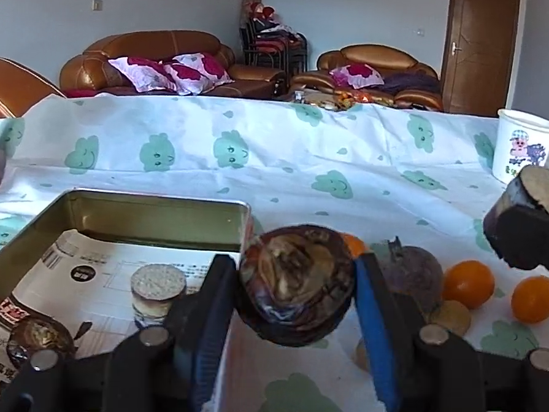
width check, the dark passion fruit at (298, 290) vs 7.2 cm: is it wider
No
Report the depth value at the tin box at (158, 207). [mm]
267
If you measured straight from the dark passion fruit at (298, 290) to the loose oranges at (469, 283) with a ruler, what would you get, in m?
0.178
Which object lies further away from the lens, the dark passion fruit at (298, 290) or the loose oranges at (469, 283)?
loose oranges
